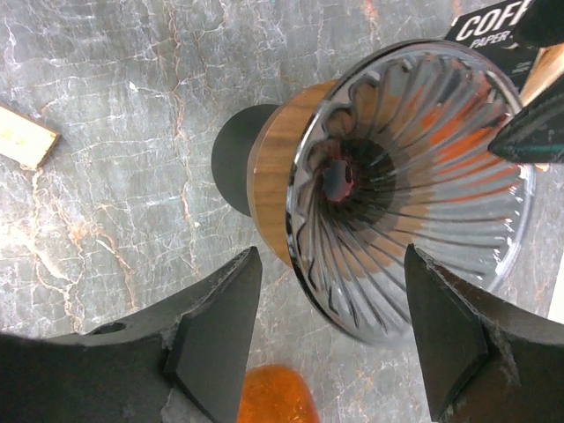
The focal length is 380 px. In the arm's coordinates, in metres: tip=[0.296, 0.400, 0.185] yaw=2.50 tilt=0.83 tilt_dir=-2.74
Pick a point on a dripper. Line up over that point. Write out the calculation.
Dripper: at (405, 176)
Going straight down, the gripper lands at: (331, 255)
Gap right in the image ~ 0.054 m
Gap up in the image ~ 0.026 m
Image right, in the arm's axes = (cos(yaw), sin(yaw)) = (cos(2.50), sin(2.50)) = (-0.801, 0.598)
Image up, in the arm's axes = (-sin(yaw), cos(yaw)) = (-0.598, -0.801)
Move = gap right * image right + gap up * image up = 0.054 * (-0.801, 0.598) + 0.026 * (-0.598, -0.801) = (-0.059, 0.011) m
Target = tip + move = (0.296, 0.400) + (-0.059, 0.011) = (0.237, 0.411) m
Distance to move = sqrt((-0.059)**2 + 0.011**2) = 0.060 m
Already lined up (within 0.02 m)? 0.060 >= 0.02, so no
